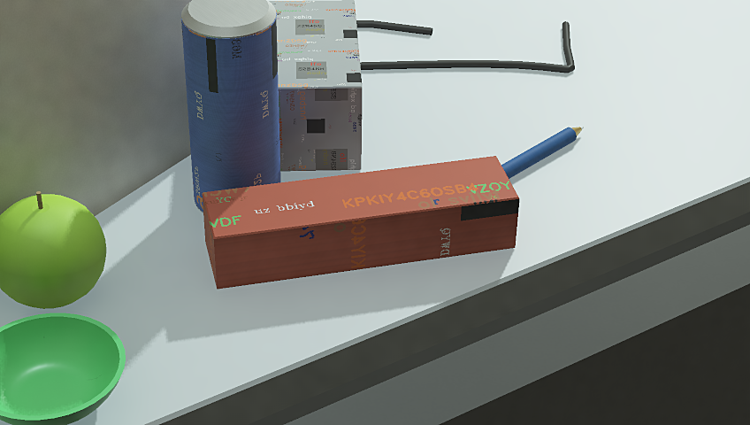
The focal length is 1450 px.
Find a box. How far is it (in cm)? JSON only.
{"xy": [358, 220], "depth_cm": 81.8}
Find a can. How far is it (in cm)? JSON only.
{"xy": [232, 94], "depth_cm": 81.5}
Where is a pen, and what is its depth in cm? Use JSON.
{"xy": [540, 150], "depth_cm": 92.6}
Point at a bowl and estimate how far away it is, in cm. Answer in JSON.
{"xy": [57, 368], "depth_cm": 76.3}
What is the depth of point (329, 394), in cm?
207.0
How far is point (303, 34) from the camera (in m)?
0.934
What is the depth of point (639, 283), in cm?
40.3
